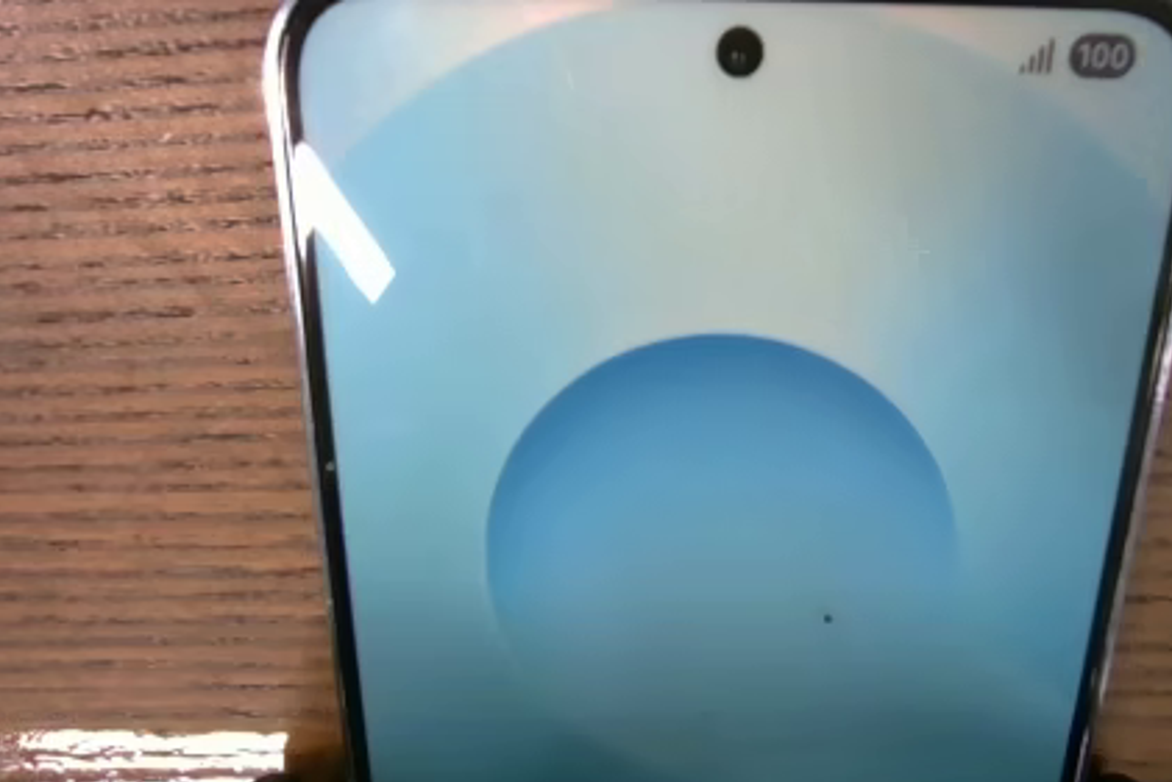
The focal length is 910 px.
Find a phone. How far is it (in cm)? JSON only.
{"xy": [741, 254], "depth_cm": 7.0}
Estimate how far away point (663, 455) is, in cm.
7.6
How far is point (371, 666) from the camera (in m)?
0.084
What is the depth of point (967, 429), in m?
0.076
